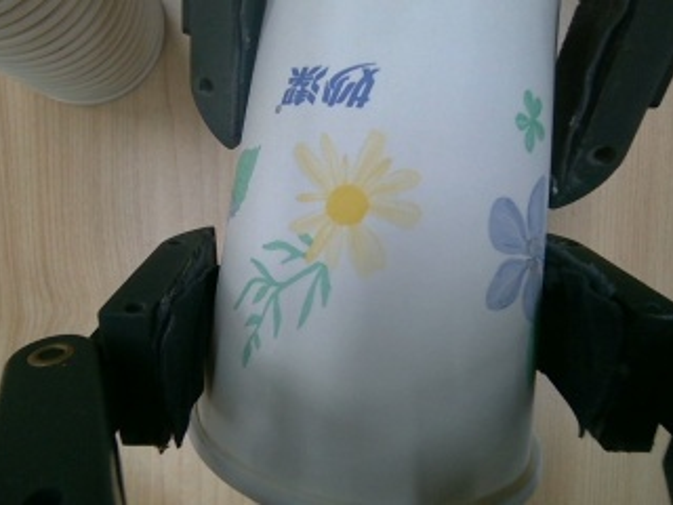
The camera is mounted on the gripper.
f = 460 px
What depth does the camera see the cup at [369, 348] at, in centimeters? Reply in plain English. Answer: Its depth is about 6.1 cm.
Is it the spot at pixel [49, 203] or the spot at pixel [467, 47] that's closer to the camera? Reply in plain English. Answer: The spot at pixel [467, 47] sits closer.
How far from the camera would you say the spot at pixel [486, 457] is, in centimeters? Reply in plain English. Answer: The camera is 6.7 cm from the spot at pixel [486, 457].
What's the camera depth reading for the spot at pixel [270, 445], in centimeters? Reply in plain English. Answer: Depth: 6.3 cm.
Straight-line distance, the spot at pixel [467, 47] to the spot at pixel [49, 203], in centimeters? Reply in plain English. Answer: Roughly 20.5 cm.
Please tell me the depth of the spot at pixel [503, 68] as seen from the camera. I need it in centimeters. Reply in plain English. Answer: Roughly 6.6 cm from the viewpoint.
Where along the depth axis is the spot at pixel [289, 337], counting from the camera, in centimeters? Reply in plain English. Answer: It's about 6.2 cm away.
